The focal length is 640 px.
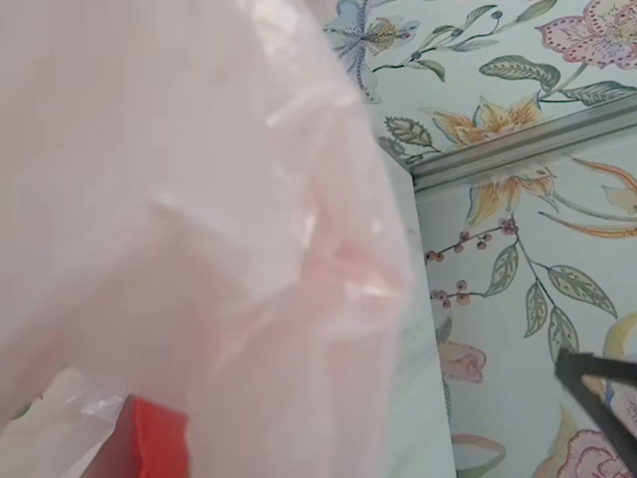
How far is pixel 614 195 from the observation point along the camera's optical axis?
0.877 metres

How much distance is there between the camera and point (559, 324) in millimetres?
869

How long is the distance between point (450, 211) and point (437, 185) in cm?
4.5

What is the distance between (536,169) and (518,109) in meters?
0.089

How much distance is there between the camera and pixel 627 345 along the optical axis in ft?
2.720

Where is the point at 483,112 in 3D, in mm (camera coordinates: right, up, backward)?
(221, 167, -897)

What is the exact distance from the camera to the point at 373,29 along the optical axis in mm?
738

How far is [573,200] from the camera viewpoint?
0.900 meters

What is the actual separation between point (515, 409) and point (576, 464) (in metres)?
0.081

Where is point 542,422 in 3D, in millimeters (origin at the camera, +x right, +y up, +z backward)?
(261, -196, -853)

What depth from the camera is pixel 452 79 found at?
2.735 ft

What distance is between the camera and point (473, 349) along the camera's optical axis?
91.3 centimetres

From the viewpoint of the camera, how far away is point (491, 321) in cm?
90.9

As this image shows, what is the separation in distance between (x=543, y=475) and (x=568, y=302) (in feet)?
0.634

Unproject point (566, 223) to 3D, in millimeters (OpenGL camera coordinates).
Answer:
(319, 27, -897)

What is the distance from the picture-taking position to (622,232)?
862 mm
